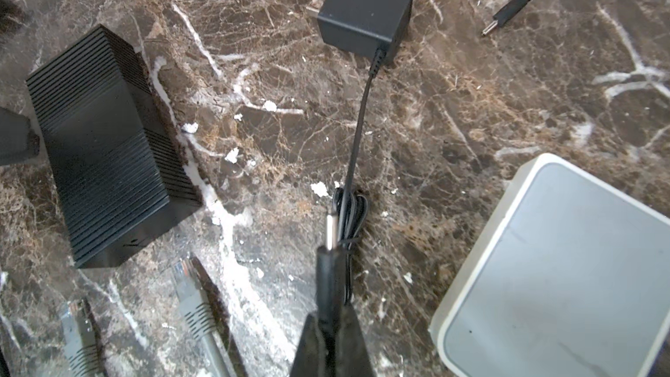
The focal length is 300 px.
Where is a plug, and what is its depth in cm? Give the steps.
Location: (363, 16)
Edges: (322, 5), (405, 29)
Size in the image = √((405 - 322)² + (29 - 5)²) = 86 px
Physical size ≈ 5.1 cm
Distance from the camera = focal length × physical size / size in the image = 300 × 5.1 / 86 = 17.8 cm
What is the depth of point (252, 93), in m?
0.203
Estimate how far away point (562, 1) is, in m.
0.181
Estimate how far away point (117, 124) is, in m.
0.185
